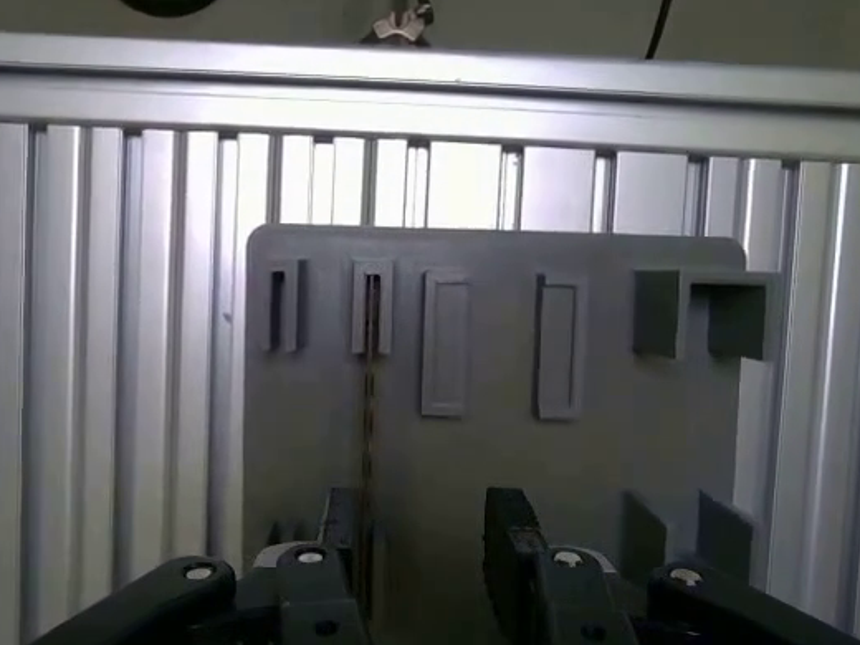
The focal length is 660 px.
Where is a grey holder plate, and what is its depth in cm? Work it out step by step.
Position in the image: (561, 367)
Endpoints: (245, 450), (733, 463)
Apparent span = sqrt((733 - 245)^2 + (463 - 450)^2) = 488 px
Actual span: about 20.4 cm
Distance from the camera = focal length * actual span / apparent span = 660 * 20.4 / 488 = 27.6 cm
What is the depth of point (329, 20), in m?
1.047
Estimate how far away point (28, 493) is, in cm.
27.7
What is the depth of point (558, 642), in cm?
8.5
